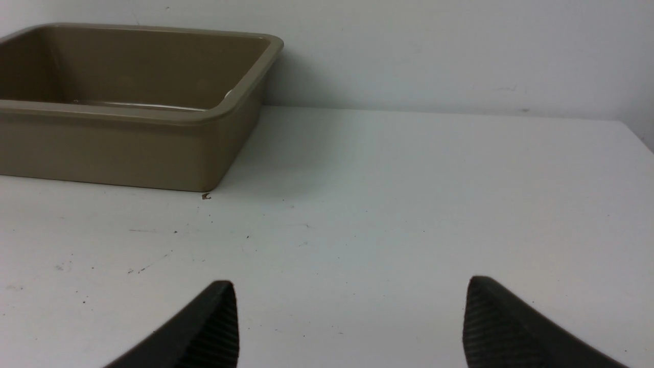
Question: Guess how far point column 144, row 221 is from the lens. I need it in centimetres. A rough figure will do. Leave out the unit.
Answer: 40

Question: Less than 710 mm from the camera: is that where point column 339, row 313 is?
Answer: yep

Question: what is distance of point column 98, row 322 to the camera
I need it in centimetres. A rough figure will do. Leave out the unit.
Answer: 31

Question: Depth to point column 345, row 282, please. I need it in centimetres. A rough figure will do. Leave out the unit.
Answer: 34

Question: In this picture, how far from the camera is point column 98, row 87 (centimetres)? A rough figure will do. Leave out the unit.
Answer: 59

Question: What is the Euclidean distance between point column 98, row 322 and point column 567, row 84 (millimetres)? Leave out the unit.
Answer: 552

